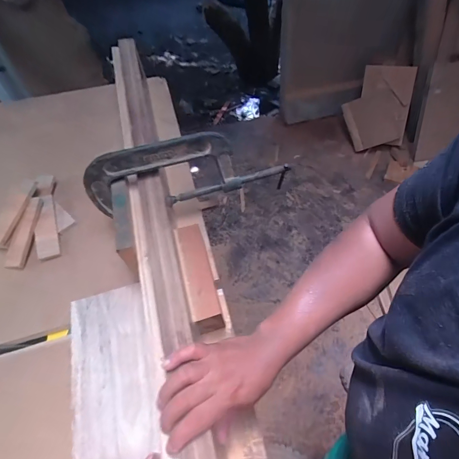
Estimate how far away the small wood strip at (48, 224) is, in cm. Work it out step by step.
Edge pixels: (41, 197), (49, 259)
Physical span ≈ 11.4 cm
Span in the image = √((49 − 41)² + (259 − 197)²) = 63 px
Focal length ≈ 320 px
Distance = focal length × physical span ÷ span in the image = 320 × 11.4 ÷ 63 = 57.9 cm
